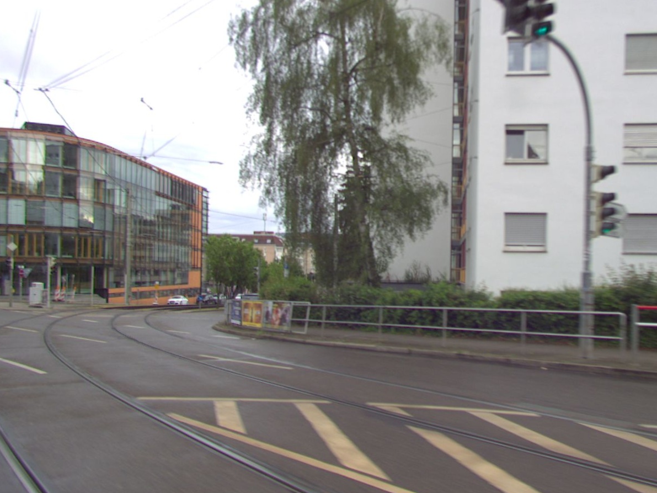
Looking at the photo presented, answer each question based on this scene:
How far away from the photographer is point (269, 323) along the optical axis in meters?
18.0

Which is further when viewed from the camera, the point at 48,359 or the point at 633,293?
the point at 633,293

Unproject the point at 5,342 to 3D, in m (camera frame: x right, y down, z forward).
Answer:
(-7.49, 2.20, 13.70)

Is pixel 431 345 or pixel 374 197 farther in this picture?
pixel 374 197

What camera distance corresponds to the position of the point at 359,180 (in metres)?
21.3

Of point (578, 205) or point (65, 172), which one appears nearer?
point (578, 205)

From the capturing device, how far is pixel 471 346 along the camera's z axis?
1155 cm

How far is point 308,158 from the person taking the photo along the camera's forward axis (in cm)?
2033

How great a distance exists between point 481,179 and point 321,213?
6994mm

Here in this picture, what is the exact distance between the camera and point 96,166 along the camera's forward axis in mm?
66234

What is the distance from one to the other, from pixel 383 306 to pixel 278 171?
26.4ft

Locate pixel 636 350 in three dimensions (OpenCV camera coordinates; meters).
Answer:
(6.12, 2.00, 10.29)

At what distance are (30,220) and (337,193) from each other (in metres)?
50.5

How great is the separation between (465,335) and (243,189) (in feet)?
40.5

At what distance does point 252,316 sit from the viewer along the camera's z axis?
19.4m

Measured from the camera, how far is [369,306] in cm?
1734

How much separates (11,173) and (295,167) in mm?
50651

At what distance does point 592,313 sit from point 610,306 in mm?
466

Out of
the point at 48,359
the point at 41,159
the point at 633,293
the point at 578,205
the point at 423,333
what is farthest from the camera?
the point at 41,159

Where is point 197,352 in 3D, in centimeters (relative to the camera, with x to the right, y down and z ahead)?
(-270, 215, 1175)

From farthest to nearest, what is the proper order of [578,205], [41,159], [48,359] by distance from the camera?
[41,159], [578,205], [48,359]

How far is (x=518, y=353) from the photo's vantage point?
10638 millimetres

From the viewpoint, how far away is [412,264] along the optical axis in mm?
37157
